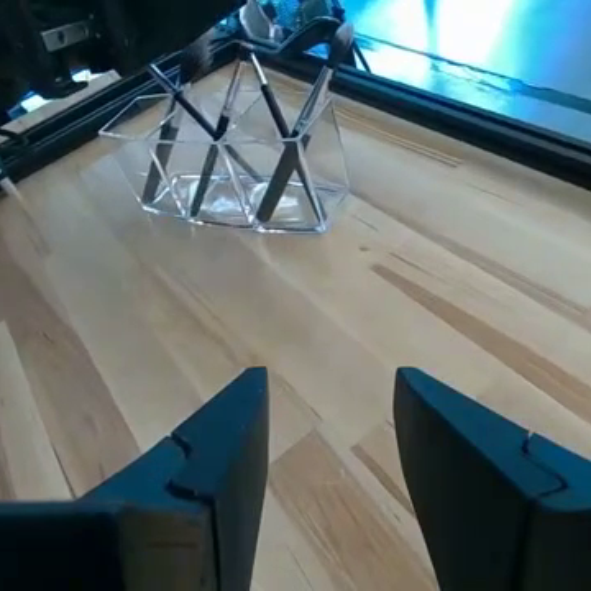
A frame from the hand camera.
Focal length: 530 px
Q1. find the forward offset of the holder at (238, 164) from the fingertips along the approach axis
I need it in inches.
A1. Approximately 13 inches.

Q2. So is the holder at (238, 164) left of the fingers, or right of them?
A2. Left.

